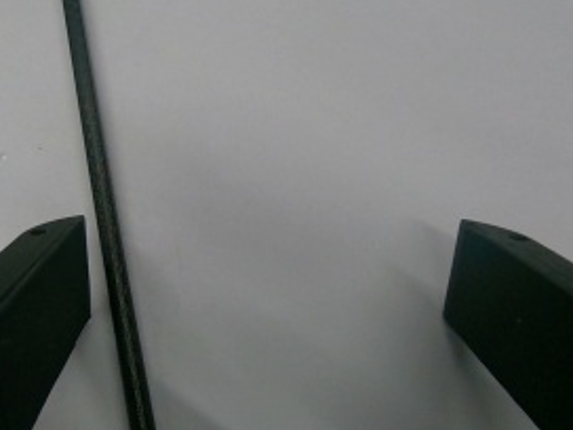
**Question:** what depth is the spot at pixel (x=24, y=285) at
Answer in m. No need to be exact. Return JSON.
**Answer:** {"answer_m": 0.06}

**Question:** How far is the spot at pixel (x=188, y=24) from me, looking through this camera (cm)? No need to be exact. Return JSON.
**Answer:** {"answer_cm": 14}

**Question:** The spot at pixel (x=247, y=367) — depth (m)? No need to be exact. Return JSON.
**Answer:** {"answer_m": 0.10}

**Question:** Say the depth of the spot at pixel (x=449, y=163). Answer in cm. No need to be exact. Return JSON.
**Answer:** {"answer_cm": 13}

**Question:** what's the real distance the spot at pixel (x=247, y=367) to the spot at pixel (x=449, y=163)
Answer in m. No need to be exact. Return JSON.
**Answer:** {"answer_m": 0.08}

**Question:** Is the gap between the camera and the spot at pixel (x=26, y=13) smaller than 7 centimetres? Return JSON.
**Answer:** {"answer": false}

